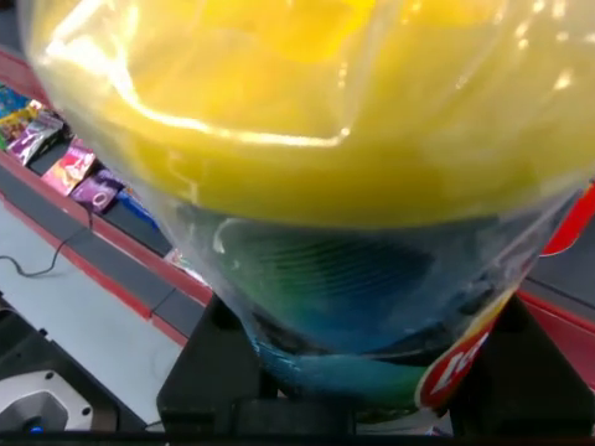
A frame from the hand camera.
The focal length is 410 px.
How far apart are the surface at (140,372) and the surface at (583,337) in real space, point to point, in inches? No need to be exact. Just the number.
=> 47
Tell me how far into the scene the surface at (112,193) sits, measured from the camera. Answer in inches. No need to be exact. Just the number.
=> 35
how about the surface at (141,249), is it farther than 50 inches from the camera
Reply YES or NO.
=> NO
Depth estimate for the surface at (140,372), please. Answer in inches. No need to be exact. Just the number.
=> 46
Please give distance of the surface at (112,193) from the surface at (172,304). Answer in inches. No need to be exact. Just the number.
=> 16
